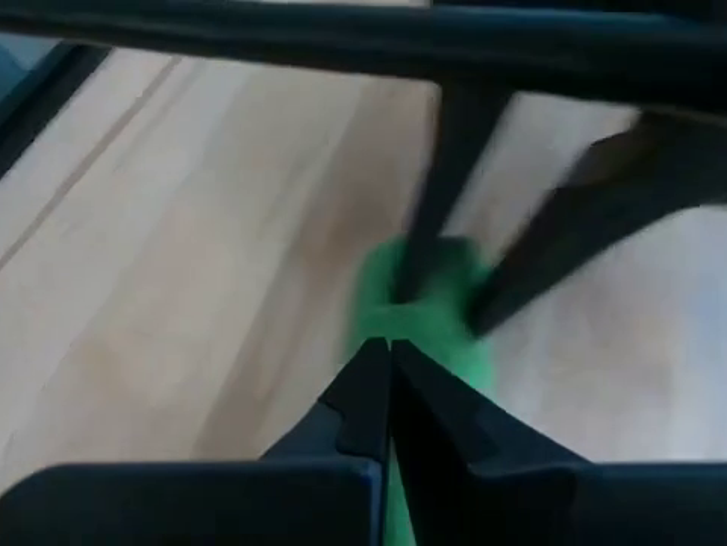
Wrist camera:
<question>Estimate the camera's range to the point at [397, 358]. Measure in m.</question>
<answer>About 0.094 m.</answer>
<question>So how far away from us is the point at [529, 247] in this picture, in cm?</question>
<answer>It's 13.0 cm away.</answer>
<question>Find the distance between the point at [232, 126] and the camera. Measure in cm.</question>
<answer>Looks like 17.8 cm.</answer>
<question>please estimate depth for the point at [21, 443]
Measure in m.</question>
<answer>Somewhere near 0.122 m.</answer>
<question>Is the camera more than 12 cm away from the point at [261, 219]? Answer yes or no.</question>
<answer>yes</answer>
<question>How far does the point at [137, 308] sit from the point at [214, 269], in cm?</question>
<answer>Straight line: 2.5 cm.</answer>
